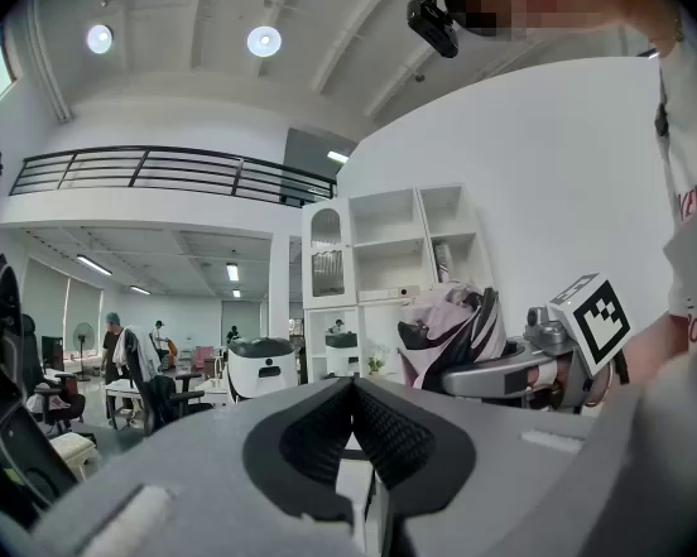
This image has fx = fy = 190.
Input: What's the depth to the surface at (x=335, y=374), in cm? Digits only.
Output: 103.4
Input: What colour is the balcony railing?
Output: Black
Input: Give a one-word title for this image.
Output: Workspace
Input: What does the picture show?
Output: A wide-angle view from a gripper of a bright, high-ceilinged workspace with a railed upper level, shelving, desks, chairs and a few people.
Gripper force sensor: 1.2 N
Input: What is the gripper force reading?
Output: The gripper force sensor reads 1.2 N.
